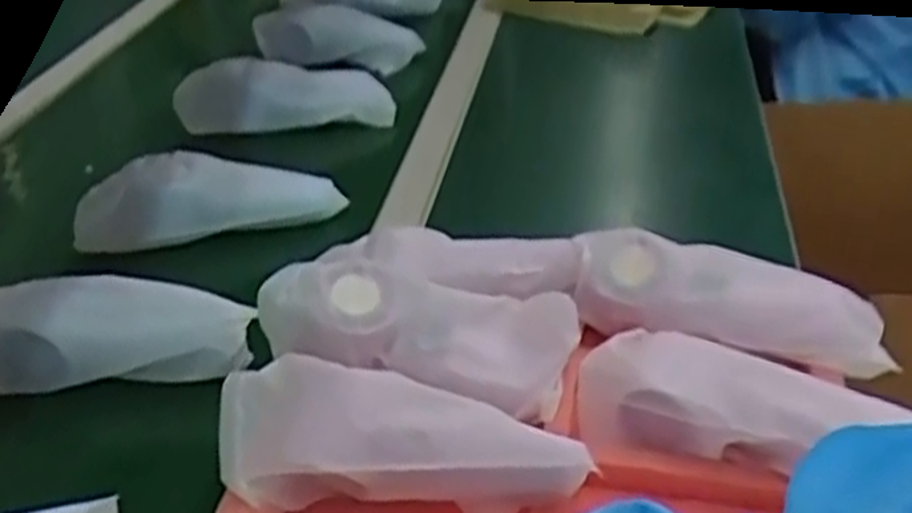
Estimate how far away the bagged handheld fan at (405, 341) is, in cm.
56.8
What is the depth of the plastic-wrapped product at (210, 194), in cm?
77.8
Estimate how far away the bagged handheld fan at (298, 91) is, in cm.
95.5
